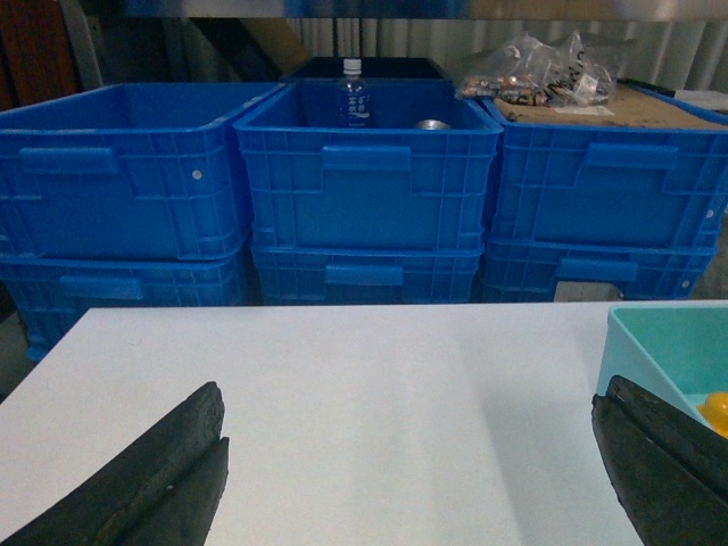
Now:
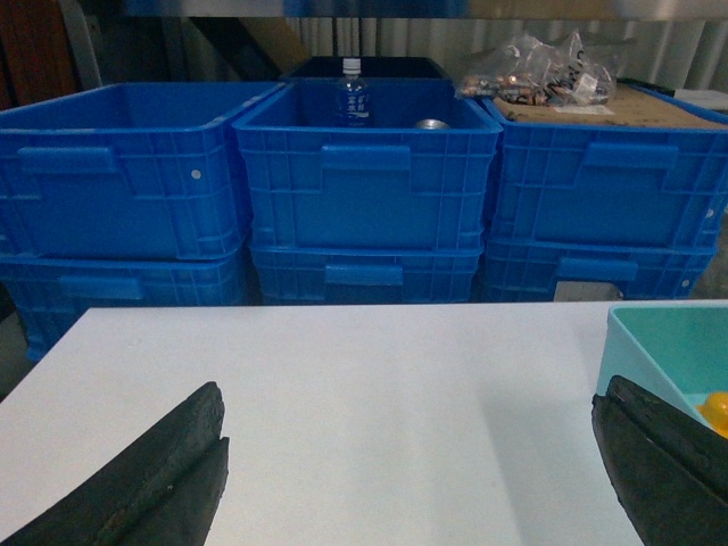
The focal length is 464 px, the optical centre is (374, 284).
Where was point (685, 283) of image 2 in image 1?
[685, 284]
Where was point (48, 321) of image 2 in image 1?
[49, 321]
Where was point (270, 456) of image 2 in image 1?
[270, 456]
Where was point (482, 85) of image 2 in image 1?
[483, 86]
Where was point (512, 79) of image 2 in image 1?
[512, 79]
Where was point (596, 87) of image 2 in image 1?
[596, 87]
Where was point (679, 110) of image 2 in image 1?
[680, 111]
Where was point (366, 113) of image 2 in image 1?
[367, 113]
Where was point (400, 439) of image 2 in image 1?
[401, 439]
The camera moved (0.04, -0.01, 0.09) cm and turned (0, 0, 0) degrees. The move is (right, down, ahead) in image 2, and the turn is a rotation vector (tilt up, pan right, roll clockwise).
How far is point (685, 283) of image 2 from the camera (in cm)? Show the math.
Match in image 1: (685, 284)
Lens distortion: small
Without the rotation = (685, 284) rotated by (0, 0, 0) degrees = (685, 284)
Shift in y = 284 - 283 = 1 px, too small to triangulate
Depth ≈ 65.5 cm
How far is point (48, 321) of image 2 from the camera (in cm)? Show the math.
Match in image 1: (49, 321)
Lens distortion: small
Without the rotation = (49, 321) rotated by (0, 0, 0) degrees = (49, 321)
Shift in x = 49 - 48 = 1 px, too small to triangulate
Depth ≈ 62.4 cm
